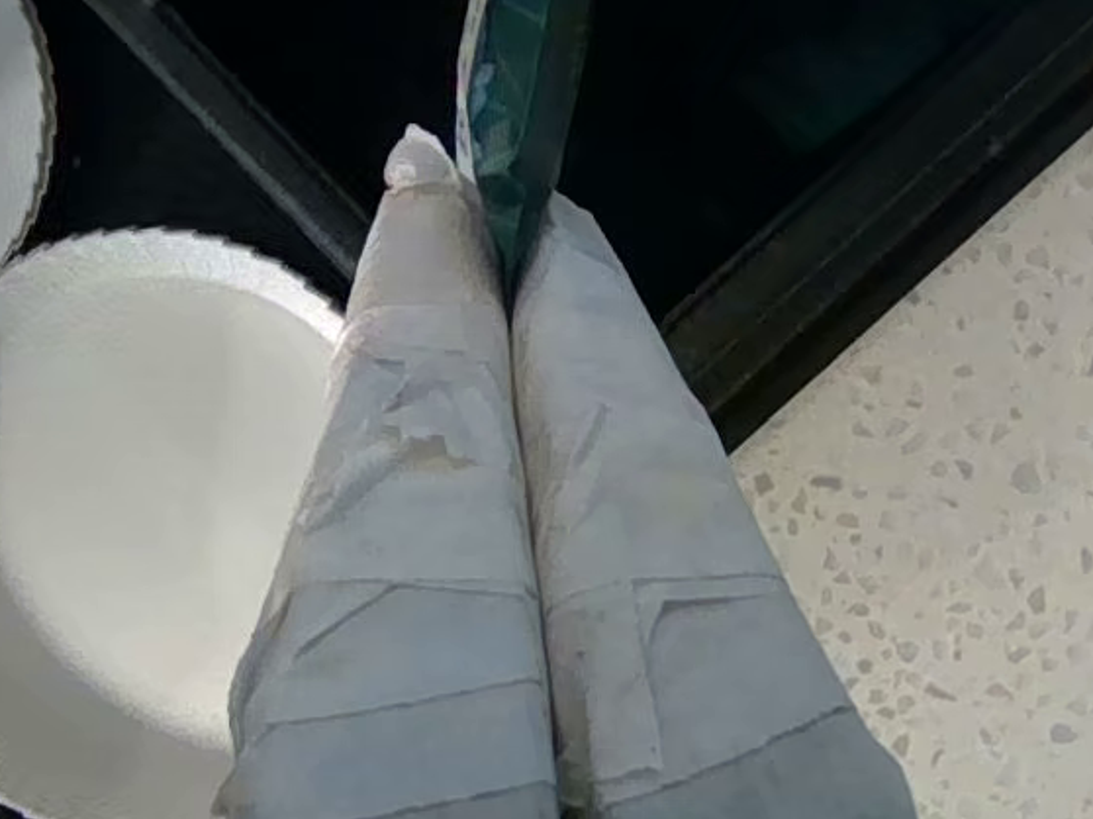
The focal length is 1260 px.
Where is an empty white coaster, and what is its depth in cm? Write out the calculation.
Pixel: (69, 528)
Opposite edges: (3, 805), (144, 230)
Span in pixels = √((144 − 3)² + (805 − 230)²) = 592 px
True span ≈ 10.0 cm
Depth = focal length × true span ÷ span in pixels = 1260 × 10.0 ÷ 592 = 21.3 cm
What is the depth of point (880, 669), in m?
0.220
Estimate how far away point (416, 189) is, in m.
0.115
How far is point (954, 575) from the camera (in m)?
0.217
